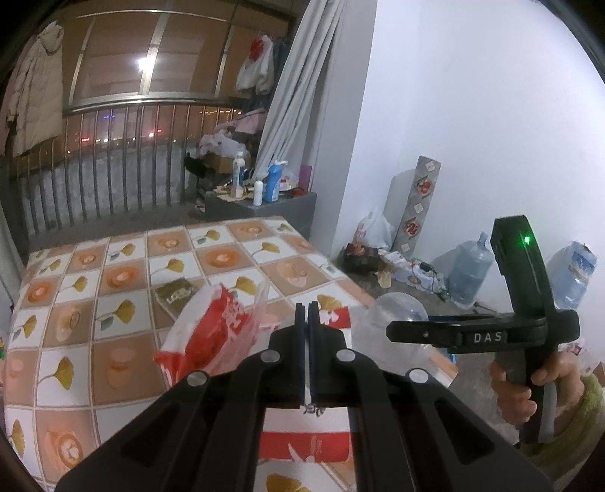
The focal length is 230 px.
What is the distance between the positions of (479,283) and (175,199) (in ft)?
8.473

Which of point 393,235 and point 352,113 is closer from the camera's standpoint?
point 352,113

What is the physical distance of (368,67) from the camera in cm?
95.0

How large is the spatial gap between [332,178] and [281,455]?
1352 millimetres

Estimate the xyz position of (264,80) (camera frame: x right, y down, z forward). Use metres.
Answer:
(-0.288, -1.357, 1.424)

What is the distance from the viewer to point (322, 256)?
1.555ft

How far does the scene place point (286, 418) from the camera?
7.09 inches

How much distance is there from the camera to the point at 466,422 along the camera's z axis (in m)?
0.041

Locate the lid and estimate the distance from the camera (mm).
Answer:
[397,310], 197 mm

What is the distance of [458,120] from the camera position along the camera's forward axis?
1.105 meters

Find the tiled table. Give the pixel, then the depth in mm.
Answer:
(114,273), 307 mm

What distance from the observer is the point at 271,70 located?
4.533ft

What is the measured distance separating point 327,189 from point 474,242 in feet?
3.272

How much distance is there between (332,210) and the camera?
1379 mm

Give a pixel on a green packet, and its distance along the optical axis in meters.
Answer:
(176, 293), 0.266 meters

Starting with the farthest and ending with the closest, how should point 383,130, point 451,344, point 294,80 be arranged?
point 383,130 > point 294,80 > point 451,344

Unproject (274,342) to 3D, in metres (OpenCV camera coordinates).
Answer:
(-0.011, 0.034, 0.087)

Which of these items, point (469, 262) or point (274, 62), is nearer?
point (469, 262)

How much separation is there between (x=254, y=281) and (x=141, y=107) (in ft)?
6.939

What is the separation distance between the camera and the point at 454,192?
1265 mm
